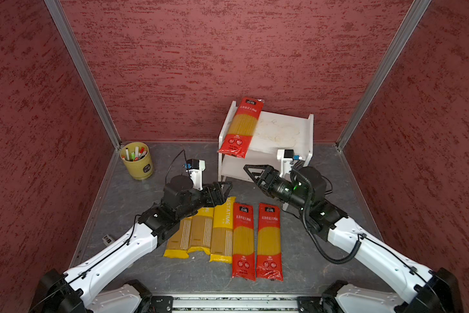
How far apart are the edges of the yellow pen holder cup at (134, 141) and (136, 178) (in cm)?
16.0
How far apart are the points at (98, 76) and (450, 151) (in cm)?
126.6
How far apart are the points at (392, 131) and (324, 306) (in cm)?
69.5
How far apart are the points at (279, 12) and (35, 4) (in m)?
0.77
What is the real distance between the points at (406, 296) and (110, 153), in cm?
123.3
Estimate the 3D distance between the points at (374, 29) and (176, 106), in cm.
82.3
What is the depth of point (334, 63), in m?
0.93
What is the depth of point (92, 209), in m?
1.04
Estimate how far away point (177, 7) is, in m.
0.78
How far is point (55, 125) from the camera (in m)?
0.80
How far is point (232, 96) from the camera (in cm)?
104.1
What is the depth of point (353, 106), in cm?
109.7
